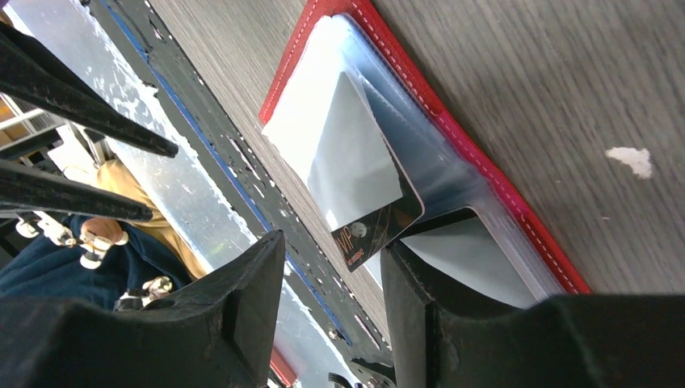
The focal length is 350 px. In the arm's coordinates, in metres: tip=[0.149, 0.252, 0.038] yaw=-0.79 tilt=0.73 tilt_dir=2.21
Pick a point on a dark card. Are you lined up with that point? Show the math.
Dark card: at (378, 224)
Where the gripper would land if lowered vertically: (346, 227)
Gap right in the picture ≈ 0.017 m
Gap up in the picture ≈ 0.016 m
Picture right, in the arm's axes = (cos(yaw), sin(yaw)) = (cos(-0.79), sin(-0.79)) = (0.704, -0.710)
Picture up, in the arm's axes = (-sin(yaw), cos(yaw)) = (0.710, 0.704)
Move = gap right · picture right + gap up · picture up = 0.017 · (0.704, -0.710) + 0.016 · (0.710, 0.704) = (0.023, -0.001) m
Goal = tip + move = (0.149, 0.252) + (0.023, -0.001) = (0.172, 0.251) m
Length of the move = √(0.023² + (-0.001)²) = 0.023 m
Lined up (within 0.02 m)? 0.023 ≥ 0.02, so no
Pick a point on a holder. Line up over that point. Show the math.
Holder: at (486, 166)
Where the gripper would land if lowered vertically: (346, 227)
Gap right in the picture ≈ 0.043 m
Gap up in the picture ≈ 0.048 m
Picture right, in the arm's axes = (cos(yaw), sin(yaw)) = (cos(-0.79), sin(-0.79)) = (0.704, -0.710)
Picture up, in the arm's axes = (-sin(yaw), cos(yaw)) = (0.710, 0.704)
Move = gap right · picture right + gap up · picture up = 0.043 · (0.704, -0.710) + 0.048 · (0.710, 0.704) = (0.064, 0.003) m
Goal = tip + move = (0.149, 0.252) + (0.064, 0.003) = (0.213, 0.255) m
Length of the move = √(0.064² + 0.003²) = 0.064 m
Already lined up (within 0.02 m)? 0.064 ≥ 0.02, so no
